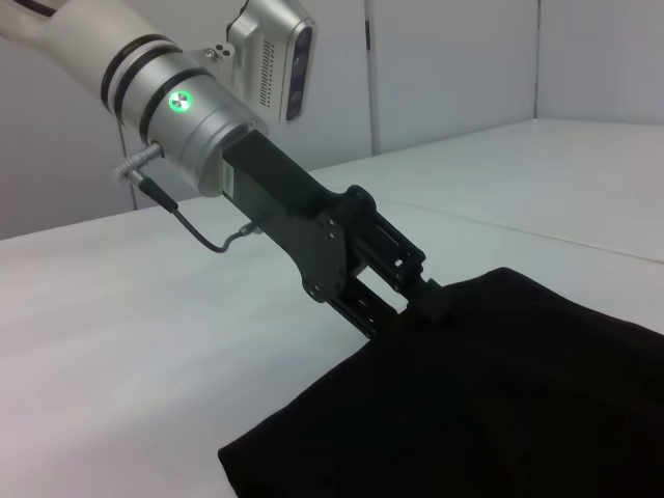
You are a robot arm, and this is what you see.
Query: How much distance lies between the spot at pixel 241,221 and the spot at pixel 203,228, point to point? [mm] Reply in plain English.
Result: Straight-line distance, the spot at pixel 241,221 to the spot at pixel 203,228: 44mm.
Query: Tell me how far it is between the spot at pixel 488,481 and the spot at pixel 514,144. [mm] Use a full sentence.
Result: The straight-line distance between the spot at pixel 488,481 and the spot at pixel 514,144 is 862mm.
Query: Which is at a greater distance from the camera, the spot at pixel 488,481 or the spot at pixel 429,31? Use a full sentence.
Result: Between the spot at pixel 429,31 and the spot at pixel 488,481, the one that lies farther from the camera is the spot at pixel 429,31.
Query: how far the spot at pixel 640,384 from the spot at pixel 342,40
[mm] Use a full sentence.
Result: The spot at pixel 640,384 and the spot at pixel 342,40 sit about 804mm from each other.
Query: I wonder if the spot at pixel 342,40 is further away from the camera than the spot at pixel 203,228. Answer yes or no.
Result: Yes.
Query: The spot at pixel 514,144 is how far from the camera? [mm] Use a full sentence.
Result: The spot at pixel 514,144 has a depth from the camera of 1052mm.
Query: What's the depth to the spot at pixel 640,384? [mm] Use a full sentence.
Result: The spot at pixel 640,384 is at a depth of 314mm.
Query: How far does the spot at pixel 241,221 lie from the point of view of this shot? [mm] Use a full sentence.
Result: The spot at pixel 241,221 is at a depth of 733mm.
